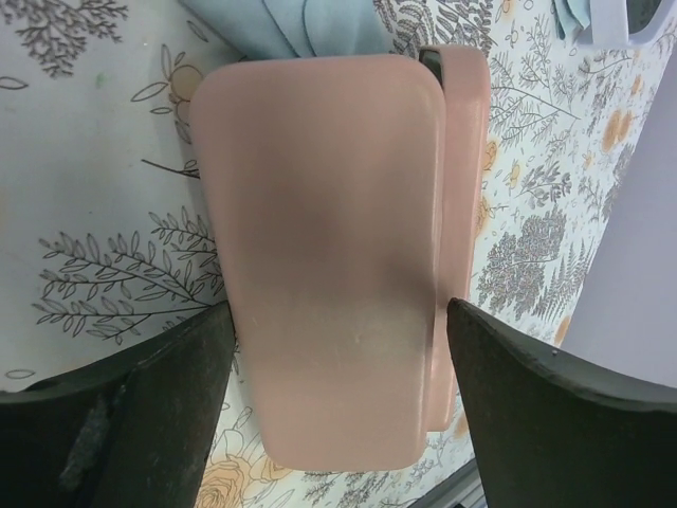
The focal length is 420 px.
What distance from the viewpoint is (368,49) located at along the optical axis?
0.156m

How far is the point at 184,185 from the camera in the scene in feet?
0.411

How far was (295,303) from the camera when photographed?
0.130 metres

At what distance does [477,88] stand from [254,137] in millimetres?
63

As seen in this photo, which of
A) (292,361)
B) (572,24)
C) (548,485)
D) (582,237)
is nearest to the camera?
(548,485)

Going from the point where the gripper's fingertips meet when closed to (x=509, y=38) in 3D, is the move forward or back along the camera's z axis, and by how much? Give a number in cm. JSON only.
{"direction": "forward", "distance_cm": 7.3}

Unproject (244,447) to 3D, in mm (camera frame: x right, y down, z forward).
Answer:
(-43, 83, 181)

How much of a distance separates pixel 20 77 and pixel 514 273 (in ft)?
1.078

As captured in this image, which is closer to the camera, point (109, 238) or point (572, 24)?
point (109, 238)

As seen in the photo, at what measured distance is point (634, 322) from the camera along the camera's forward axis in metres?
0.493

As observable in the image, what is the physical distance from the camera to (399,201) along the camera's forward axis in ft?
0.379

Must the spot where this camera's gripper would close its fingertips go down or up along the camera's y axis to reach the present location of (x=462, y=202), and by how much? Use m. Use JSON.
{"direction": "up", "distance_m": 0.036}

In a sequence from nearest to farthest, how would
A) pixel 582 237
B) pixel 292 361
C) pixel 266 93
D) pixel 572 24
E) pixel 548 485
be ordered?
pixel 548 485 → pixel 266 93 → pixel 292 361 → pixel 572 24 → pixel 582 237

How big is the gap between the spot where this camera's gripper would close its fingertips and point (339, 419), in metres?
0.040

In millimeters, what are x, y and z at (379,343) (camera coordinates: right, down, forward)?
(12, 28, 137)

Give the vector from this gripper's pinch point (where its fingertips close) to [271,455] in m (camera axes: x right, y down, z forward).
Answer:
(-0.027, 0.060, 0.017)

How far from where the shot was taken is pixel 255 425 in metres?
0.182

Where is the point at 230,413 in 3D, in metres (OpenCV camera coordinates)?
(-0.046, 0.063, 0.169)

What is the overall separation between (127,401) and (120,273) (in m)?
0.057

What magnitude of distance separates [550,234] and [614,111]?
0.436 ft

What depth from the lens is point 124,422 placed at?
73 mm

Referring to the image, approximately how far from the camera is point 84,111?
102 mm

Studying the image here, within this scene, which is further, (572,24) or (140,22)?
(572,24)

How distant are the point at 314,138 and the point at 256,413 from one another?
0.106 m

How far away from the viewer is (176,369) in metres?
0.096

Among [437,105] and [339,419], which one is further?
[339,419]

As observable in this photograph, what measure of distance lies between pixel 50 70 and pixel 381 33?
0.113m
